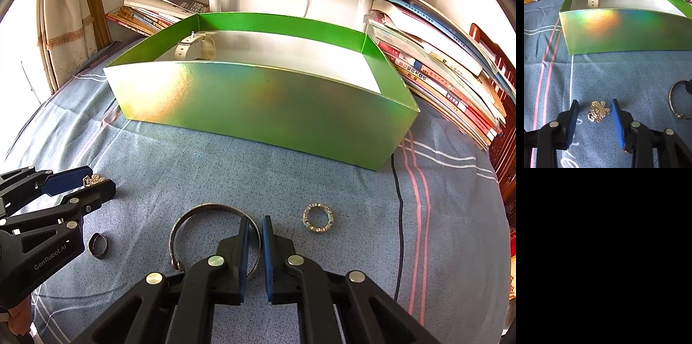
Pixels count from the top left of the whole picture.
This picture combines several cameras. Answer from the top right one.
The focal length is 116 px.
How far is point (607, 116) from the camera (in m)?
0.122
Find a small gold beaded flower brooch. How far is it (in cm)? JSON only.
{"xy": [598, 111], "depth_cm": 12.0}
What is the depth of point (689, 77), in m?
0.145
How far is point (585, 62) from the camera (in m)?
0.166
